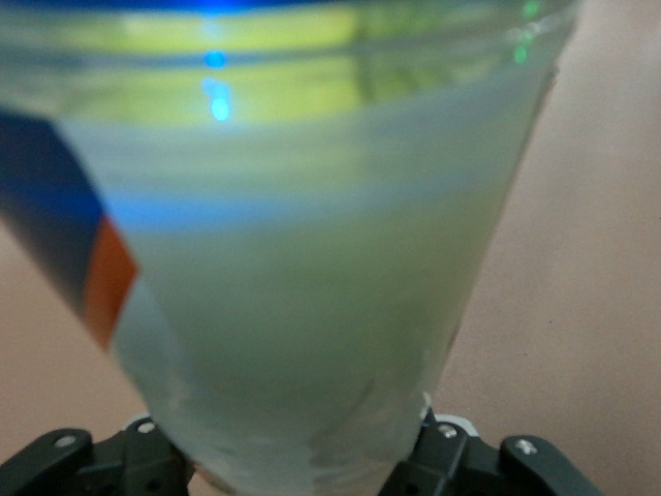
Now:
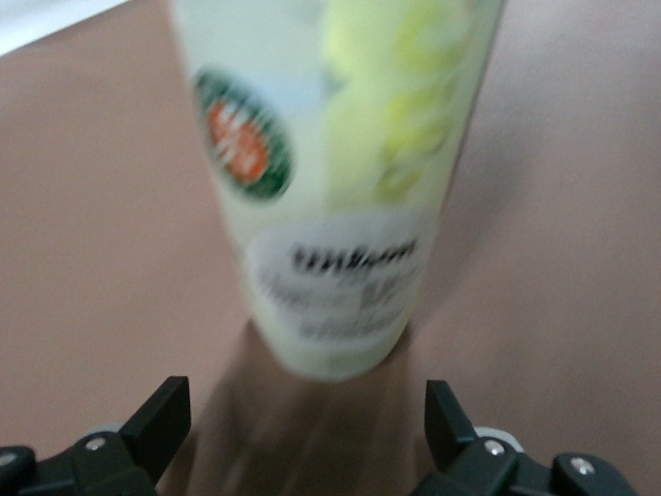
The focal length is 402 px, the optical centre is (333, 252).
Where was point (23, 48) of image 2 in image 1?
hidden
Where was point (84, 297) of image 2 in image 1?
hidden
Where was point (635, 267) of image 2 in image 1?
[628, 424]
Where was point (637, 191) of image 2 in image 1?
[626, 328]
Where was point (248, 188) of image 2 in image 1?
moved
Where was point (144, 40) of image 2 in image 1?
hidden
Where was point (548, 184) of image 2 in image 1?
[537, 322]
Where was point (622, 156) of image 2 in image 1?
[609, 285]
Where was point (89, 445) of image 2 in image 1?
on the gripper
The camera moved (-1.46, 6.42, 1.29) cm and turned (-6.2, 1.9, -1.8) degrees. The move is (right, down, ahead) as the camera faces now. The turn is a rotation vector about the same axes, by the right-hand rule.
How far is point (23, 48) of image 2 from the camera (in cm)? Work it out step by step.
Match in image 1: hidden, so can't triangulate
Depth ≈ 37.3 cm
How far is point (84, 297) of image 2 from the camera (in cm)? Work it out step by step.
Match in image 1: hidden, so can't triangulate
Depth ≈ 19.8 cm
